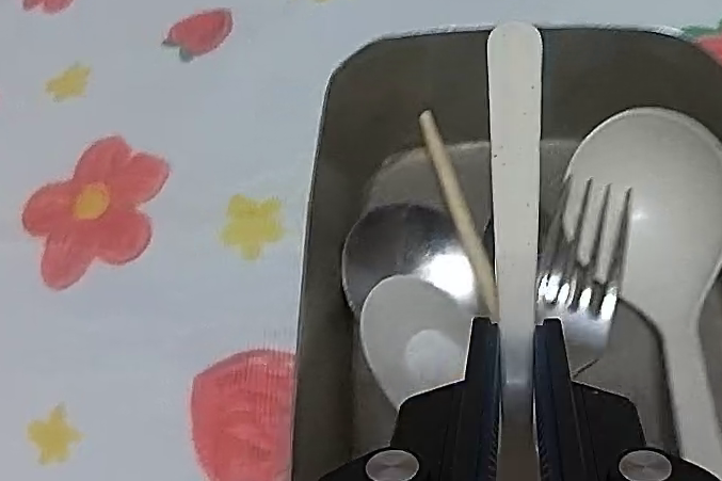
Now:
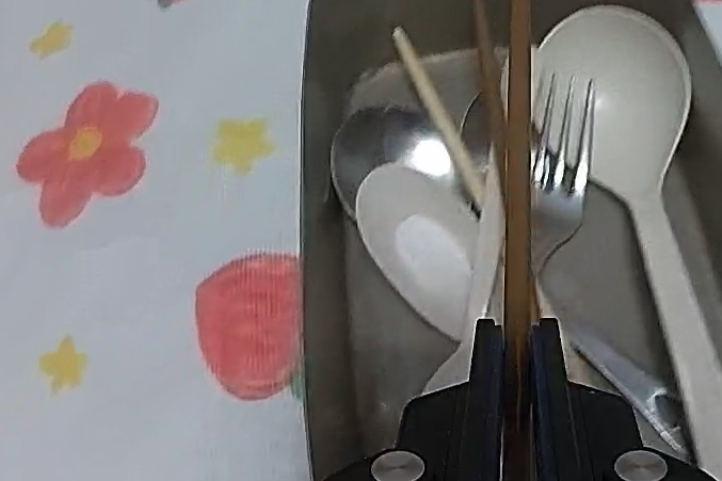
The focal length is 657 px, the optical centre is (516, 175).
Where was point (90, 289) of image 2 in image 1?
[84, 361]
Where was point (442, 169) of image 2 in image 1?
[461, 288]
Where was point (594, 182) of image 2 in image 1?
[625, 303]
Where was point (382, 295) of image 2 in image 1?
[384, 413]
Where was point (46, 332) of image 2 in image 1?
[38, 399]
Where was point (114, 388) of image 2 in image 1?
[102, 469]
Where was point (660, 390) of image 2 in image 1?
out of view
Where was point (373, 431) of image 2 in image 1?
out of view
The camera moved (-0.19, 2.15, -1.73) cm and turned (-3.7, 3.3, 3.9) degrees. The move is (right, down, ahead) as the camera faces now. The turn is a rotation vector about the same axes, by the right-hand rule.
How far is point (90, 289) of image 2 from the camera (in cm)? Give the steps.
In image 1: (84, 361)
Lens distortion: too large to triangulate
Depth by eye ≈ 19.3 cm
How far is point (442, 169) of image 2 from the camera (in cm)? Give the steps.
In image 1: (461, 288)
Lens distortion: small
Corrected for the turn = (461, 288) rotated by (3.7, -3.3, -3.9) degrees = (430, 250)
Shift in y = 250 − 169 = 81 px
Pixels from centre = 250 − 175 = 75 px
Depth = (focal length × move down − pixels from centre × move ahead) / shift = (657 × 2.15 − 75 × (-1.73)) / 81 = (1412.55 − (-129.75)) / 81 = 1542.3 / 81 = 19.0 cm
